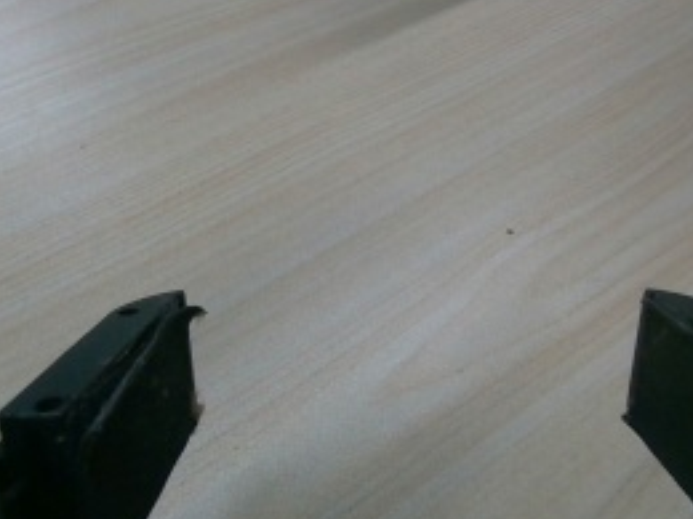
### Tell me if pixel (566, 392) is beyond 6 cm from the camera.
Yep

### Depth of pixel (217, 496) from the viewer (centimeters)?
Approx. 12.6 cm

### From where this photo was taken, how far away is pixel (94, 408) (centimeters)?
Approx. 6.8 cm

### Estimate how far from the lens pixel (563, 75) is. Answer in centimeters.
Approx. 20.9 cm

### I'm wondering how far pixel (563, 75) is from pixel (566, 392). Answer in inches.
Approx. 4.8 in

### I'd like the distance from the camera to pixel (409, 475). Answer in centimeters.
Approx. 13.0 cm

